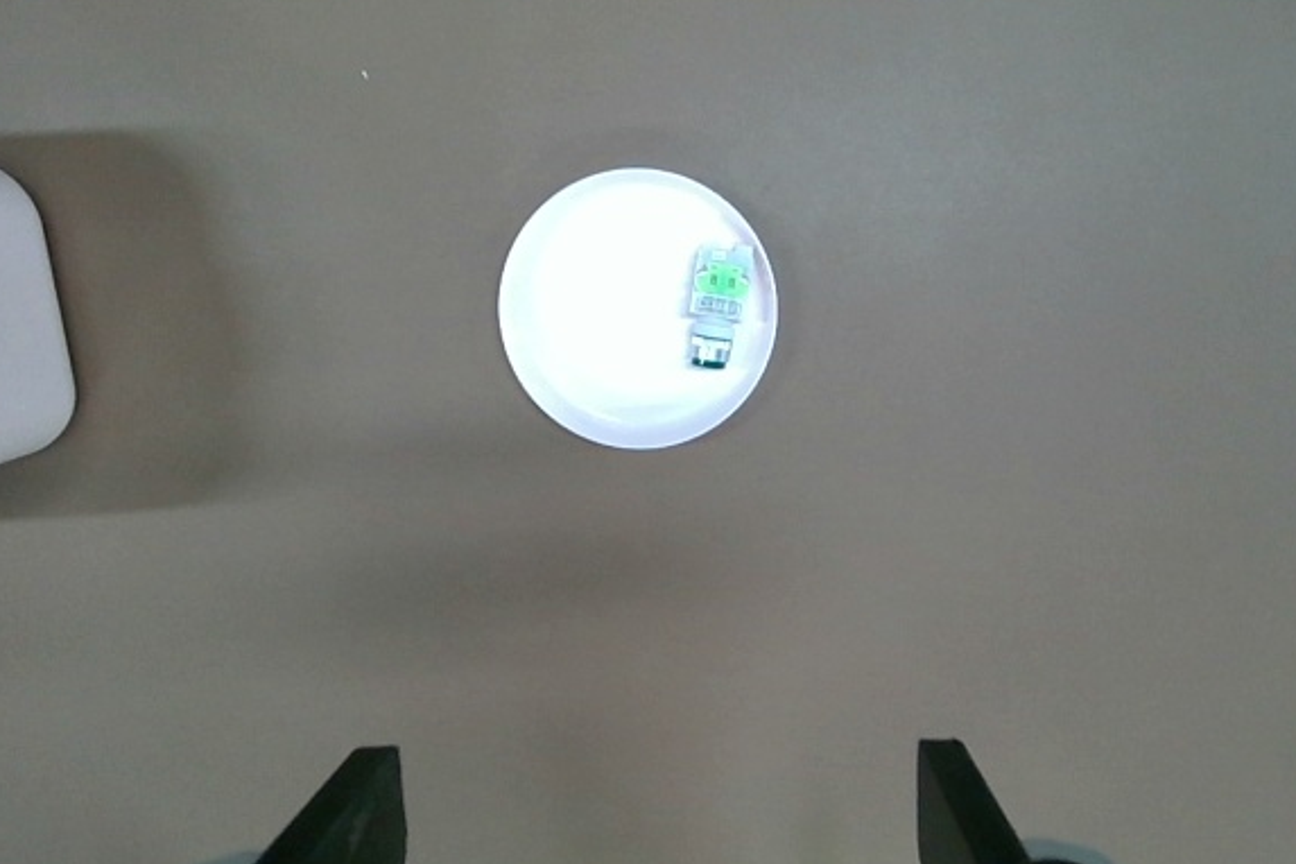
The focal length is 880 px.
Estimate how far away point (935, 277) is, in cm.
59.1
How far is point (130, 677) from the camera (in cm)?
64.4
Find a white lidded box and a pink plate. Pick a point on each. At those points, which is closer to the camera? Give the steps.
White lidded box: pixel (14, 324), depth ~ 53.5 cm
Pink plate: pixel (582, 333), depth ~ 59.4 cm
Comparison: 53.5 < 59.4
Closer: white lidded box
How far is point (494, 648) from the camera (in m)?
0.64
